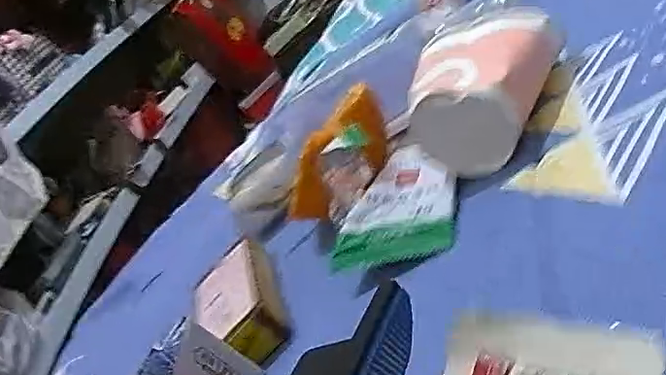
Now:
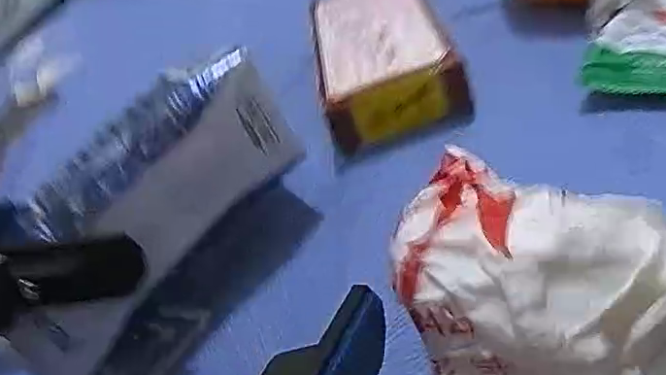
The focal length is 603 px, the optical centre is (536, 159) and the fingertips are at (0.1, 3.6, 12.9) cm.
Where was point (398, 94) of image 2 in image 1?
[238, 343]
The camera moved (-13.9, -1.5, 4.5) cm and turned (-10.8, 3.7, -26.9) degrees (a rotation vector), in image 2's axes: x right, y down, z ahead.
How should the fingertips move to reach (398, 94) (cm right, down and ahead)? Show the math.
Same point in image 1: (238, 343)
Lens distortion: too large to triangulate
Estimated depth ≈ 23.4 cm
Right of the camera = (x − centre x) × depth ÷ focal length = (398 − 536) × 23.4 ÷ 603 = -5.4 cm
Down from the camera = (y − centre y) × depth ÷ focal length = (94 − 159) × 23.4 ÷ 603 = -2.5 cm
Offset = (right, down, depth) − fingertips = (-5.4, -2.5, 23.4) − (0.1, 3.6, 12.9) = (-5.5, -6.1, 10.5) cm
If I closed now, would that point be between the fingertips? no
